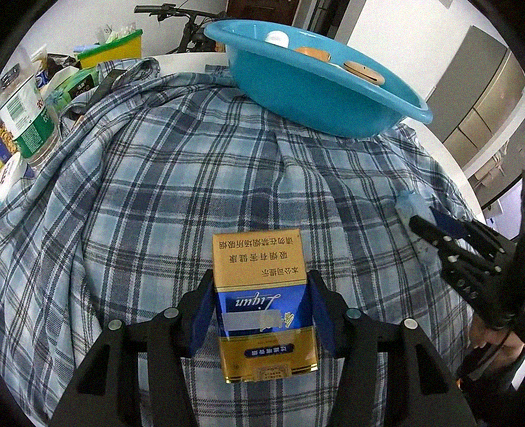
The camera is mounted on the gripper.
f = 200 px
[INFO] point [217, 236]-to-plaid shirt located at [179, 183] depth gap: 5.1cm
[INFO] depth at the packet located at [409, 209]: 16.8cm
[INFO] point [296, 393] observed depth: 10.4cm
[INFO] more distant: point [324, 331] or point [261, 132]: point [261, 132]
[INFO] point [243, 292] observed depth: 10.0cm
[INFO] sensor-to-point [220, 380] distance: 10.2cm
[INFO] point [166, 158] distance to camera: 17.2cm
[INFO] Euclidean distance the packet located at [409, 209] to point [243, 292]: 18.3cm
